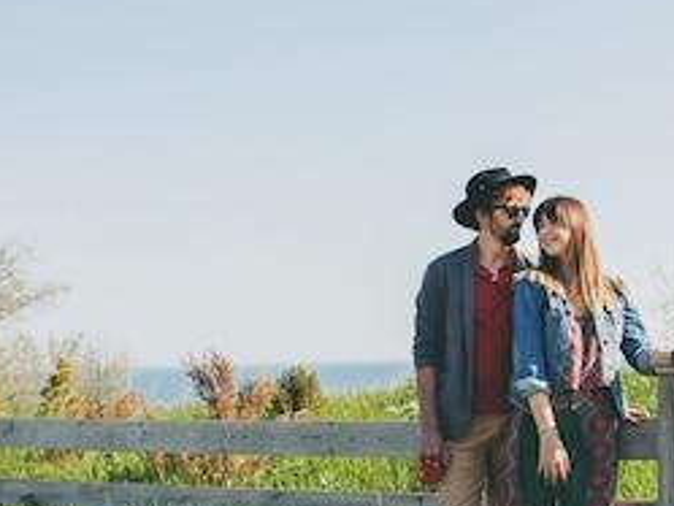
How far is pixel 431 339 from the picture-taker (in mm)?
5983

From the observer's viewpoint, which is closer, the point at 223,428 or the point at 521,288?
the point at 521,288

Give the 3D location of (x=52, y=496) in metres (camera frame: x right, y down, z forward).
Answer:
(-1.57, 1.35, 8.44)

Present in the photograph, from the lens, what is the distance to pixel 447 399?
5.90 meters

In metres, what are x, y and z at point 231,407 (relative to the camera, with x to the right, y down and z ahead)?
(-0.92, 1.36, 13.25)

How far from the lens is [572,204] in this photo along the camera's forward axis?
5.62 metres

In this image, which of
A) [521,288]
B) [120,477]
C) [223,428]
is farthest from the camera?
[120,477]

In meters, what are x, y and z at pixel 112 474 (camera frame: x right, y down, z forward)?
(-1.82, 1.82, 12.41)

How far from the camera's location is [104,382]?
117ft

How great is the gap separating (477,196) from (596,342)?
745 mm

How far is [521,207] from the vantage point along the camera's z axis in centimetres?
583

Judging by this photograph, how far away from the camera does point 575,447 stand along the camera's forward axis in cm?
567

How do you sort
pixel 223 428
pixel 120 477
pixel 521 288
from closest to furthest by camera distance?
pixel 521 288, pixel 223 428, pixel 120 477

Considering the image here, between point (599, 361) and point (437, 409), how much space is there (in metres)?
0.71

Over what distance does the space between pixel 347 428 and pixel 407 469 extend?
3432 millimetres

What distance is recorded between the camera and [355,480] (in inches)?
418

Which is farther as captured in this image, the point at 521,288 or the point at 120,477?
the point at 120,477

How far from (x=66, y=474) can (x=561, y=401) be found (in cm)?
804

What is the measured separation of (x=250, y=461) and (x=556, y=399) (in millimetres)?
6535

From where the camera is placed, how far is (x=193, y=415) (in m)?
15.6

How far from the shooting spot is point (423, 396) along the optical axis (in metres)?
5.92

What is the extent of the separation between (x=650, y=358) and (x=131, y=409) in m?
10.4
